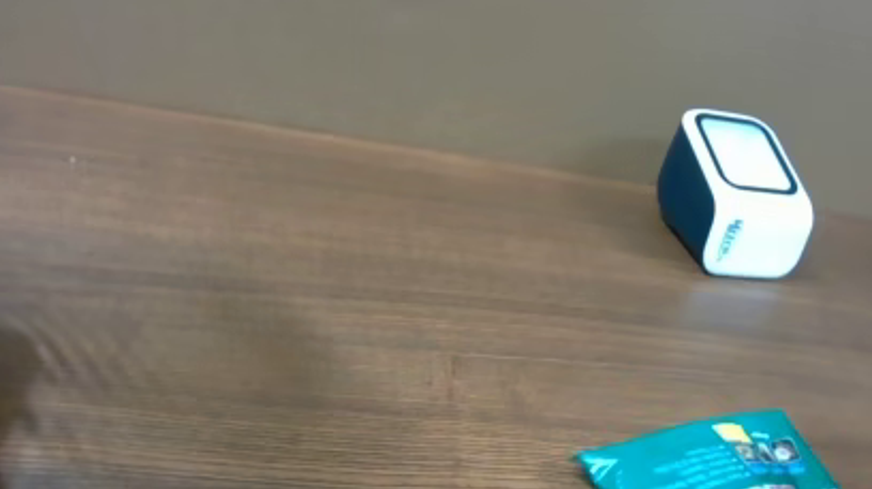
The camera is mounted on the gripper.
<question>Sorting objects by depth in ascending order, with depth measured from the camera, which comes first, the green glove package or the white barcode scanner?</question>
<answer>The green glove package</answer>
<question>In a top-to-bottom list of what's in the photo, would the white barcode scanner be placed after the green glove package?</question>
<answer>No</answer>
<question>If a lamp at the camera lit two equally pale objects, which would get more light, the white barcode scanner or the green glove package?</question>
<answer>The green glove package</answer>
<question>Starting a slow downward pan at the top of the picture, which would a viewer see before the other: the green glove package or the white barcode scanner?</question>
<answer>The white barcode scanner</answer>
